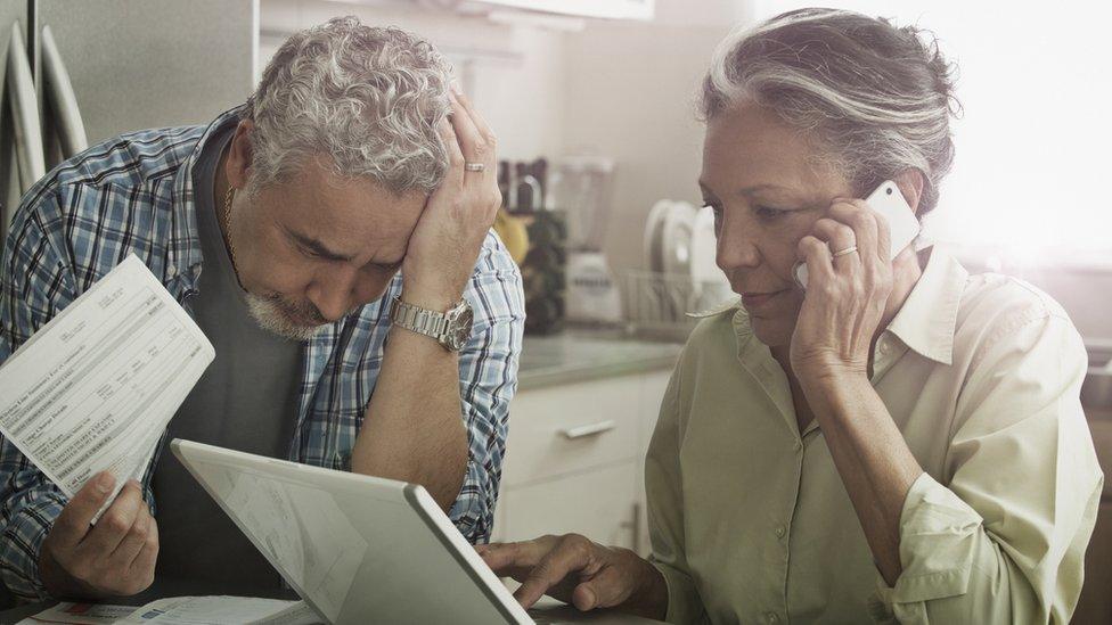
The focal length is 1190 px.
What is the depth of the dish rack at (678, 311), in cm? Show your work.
Edges: (621, 286), (736, 301)
True size across the view ≈ 30.4 cm
Apparent size = √((736 − 621)² + (301 − 286)²) = 116 px
Distance from the camera = focal length × true size ÷ apparent size = 1190 × 30.4 ÷ 116 = 311.9 cm
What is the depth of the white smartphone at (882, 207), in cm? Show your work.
Edges: (800, 287), (900, 190)
True size across the view ≈ 14.4 cm
Apparent size = √((900 − 800)² + (287 − 190)²) = 139 px
Distance from the camera = focal length × true size ÷ apparent size = 1190 × 14.4 ÷ 139 = 123.3 cm
